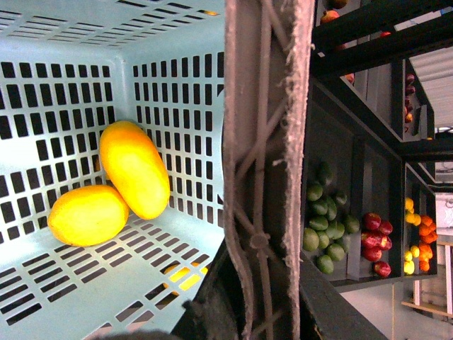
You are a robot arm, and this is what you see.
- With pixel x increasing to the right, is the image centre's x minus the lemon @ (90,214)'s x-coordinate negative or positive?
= positive
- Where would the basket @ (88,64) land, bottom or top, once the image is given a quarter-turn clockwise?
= top
